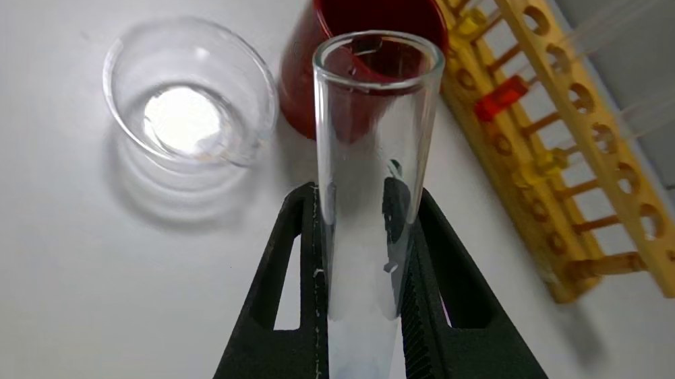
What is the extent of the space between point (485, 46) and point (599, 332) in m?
0.253

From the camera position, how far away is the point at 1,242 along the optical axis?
0.670 feet

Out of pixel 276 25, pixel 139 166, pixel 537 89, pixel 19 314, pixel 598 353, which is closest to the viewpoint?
pixel 19 314

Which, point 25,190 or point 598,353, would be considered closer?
point 25,190

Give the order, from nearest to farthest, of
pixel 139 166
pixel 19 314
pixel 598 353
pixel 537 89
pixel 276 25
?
pixel 19 314 < pixel 139 166 < pixel 276 25 < pixel 598 353 < pixel 537 89

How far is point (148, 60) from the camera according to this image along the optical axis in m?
0.267

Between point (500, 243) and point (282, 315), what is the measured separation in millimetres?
182

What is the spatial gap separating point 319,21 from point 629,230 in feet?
0.745

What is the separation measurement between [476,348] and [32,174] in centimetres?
22.6

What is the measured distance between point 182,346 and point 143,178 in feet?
0.313

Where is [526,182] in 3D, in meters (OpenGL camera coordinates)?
(0.144, 0.005, -0.340)

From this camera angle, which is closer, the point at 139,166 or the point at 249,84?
the point at 139,166

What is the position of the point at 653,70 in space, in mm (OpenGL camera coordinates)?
(301, 113, -434)

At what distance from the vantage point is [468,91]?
35.9 cm

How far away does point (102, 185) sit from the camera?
23.3 centimetres

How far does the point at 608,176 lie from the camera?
27.9 cm

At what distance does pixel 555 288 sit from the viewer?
0.339 metres

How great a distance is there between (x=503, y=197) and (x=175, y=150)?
24.6 cm

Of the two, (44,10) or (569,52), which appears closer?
(44,10)

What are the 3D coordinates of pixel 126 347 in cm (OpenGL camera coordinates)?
(-10.6, -7.9, -21.2)

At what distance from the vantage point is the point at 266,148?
28.4cm

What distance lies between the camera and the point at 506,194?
347 millimetres

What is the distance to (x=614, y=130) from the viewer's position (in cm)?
29.5
